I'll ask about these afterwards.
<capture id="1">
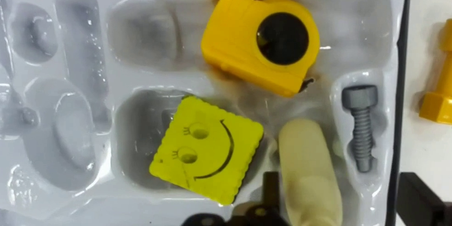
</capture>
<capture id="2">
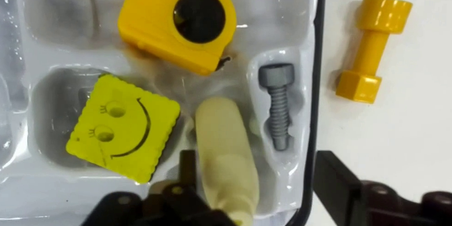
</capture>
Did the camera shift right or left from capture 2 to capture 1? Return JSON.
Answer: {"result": "left"}
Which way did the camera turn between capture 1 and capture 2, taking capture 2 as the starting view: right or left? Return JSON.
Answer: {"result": "left"}
